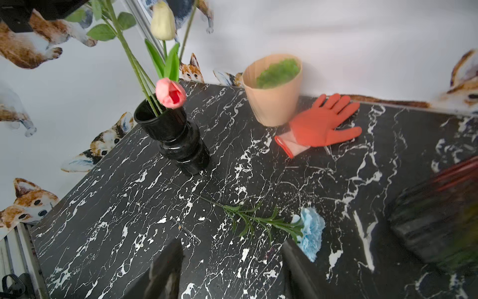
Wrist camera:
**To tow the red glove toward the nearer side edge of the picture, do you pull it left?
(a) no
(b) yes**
a

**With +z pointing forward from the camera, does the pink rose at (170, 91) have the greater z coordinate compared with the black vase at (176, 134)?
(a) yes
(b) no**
b

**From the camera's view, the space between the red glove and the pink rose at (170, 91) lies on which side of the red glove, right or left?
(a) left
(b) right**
a

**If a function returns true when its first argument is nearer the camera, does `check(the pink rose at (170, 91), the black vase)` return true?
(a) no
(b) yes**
b

